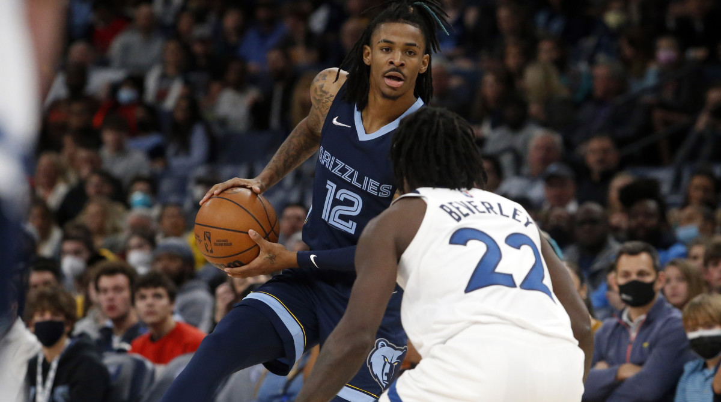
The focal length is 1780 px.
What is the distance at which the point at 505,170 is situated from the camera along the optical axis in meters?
19.3

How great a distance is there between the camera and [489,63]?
21922 mm

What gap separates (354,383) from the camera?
785 cm

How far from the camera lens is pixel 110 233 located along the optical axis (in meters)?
20.5

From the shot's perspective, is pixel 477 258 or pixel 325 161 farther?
pixel 325 161

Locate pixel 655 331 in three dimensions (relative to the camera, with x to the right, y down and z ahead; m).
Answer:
(1.87, 0.83, 11.33)

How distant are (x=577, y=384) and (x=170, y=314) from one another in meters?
7.97

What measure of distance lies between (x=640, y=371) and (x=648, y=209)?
3.77 meters

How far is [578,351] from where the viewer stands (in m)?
6.05

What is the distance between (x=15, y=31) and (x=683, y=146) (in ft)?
50.5

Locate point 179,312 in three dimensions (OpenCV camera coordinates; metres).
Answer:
(-1.57, 0.97, 15.50)

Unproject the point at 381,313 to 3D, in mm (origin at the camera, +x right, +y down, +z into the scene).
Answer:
(68, 371, 5891)

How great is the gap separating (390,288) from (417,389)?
0.35m

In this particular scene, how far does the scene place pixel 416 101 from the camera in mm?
8359

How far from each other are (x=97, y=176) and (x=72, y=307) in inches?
352

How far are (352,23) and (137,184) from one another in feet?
14.1

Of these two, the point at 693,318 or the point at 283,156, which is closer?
the point at 283,156

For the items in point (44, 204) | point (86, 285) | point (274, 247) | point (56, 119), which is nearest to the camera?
point (274, 247)

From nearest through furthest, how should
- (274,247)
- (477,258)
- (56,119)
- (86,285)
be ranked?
(477,258) → (274,247) → (86,285) → (56,119)

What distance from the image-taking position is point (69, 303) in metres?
12.9

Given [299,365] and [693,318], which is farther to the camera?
[299,365]

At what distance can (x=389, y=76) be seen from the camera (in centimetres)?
801

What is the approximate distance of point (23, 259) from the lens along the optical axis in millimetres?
5586
